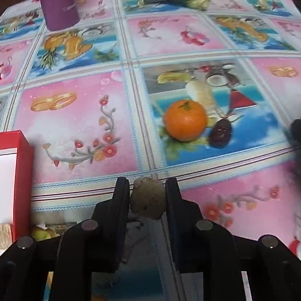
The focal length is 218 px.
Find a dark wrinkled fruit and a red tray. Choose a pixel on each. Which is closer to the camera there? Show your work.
Dark wrinkled fruit: pixel (221, 132), depth ≈ 17.1 cm
Red tray: pixel (22, 171), depth ≈ 14.5 cm
Comparison: 14.5 < 17.1
Closer: red tray
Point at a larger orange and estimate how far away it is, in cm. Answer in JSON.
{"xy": [186, 120], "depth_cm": 16.5}
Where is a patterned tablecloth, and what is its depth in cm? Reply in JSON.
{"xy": [79, 114], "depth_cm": 20.7}
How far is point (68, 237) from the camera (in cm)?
7.2
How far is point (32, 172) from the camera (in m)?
0.168
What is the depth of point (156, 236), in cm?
13.6
